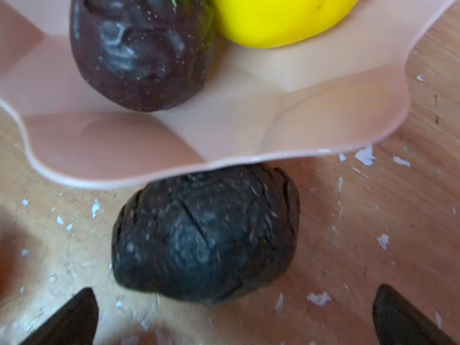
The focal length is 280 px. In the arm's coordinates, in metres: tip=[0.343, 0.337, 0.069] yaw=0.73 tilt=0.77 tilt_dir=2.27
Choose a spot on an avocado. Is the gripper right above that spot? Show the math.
Avocado: pixel (204, 234)
Going straight down, the gripper lands at: (238, 298)
Error right in the picture ~ -0.012 m
Error up in the picture ~ 0.020 m
Picture right, in the arm's axes = (cos(yaw), sin(yaw)) = (cos(0.73), sin(0.73)) = (0.745, 0.667)
Picture up, in the arm's axes = (-sin(yaw), cos(yaw)) = (-0.667, 0.745)
Move = error right * picture right + error up * picture up = -0.012 * (0.745, 0.667) + 0.020 * (-0.667, 0.745) = (-0.022, 0.007) m
Target = tip + move = (0.343, 0.337) + (-0.022, 0.007) = (0.321, 0.344) m
Distance to move = sqrt((-0.022)**2 + 0.007**2) = 0.023 m
Lined up (within 0.02 m)? 0.023 >= 0.02, so no
